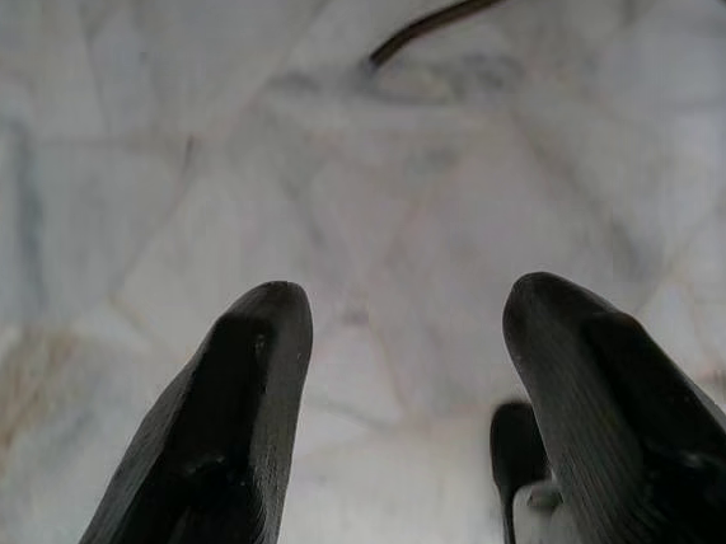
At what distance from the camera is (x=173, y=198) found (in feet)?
2.764

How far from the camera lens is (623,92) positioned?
784mm

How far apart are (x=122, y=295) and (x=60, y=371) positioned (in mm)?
156

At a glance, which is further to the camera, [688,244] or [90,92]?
[90,92]

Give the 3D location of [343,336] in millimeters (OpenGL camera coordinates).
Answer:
(-27, -91, -733)

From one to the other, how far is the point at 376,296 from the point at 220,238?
0.274 m

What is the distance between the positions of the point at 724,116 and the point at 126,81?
0.959 meters

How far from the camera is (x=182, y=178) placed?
84.4 cm

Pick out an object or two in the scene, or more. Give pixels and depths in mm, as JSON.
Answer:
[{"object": "floor", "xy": [382, 173], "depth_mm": 786}]

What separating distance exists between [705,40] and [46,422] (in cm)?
120.8

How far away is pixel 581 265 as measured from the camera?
0.686m

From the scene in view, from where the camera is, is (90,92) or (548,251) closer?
(548,251)

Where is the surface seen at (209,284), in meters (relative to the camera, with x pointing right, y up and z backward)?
(-0.240, -0.019, -0.812)

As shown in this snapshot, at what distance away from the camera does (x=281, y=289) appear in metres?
0.096

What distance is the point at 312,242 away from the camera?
0.783 metres

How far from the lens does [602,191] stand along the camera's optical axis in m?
0.718

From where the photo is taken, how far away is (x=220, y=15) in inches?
34.11
